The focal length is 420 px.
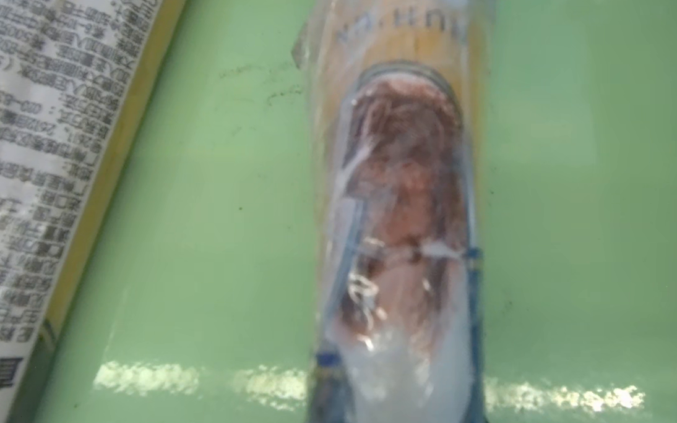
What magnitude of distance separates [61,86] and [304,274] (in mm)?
79

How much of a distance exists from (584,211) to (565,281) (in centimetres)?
2.1

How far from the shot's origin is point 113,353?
0.414 ft

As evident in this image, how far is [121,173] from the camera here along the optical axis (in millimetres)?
136

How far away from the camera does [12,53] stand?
111 millimetres

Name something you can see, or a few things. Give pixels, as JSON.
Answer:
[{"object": "blue-and-yellow bag", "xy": [401, 148]}]

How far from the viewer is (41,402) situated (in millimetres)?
126

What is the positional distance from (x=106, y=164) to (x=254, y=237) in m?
0.045

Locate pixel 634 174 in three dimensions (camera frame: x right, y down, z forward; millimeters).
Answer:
(92, -11, 118)

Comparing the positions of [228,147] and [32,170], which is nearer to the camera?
[32,170]

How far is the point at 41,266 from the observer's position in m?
0.114

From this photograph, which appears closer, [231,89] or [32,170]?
[32,170]

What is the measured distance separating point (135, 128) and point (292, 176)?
5.0 centimetres

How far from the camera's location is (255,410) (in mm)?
118

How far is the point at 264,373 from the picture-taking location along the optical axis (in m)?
0.120

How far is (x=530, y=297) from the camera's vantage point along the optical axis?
0.115m

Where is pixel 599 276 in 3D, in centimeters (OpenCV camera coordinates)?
(7.6, 1.8, 11.4)
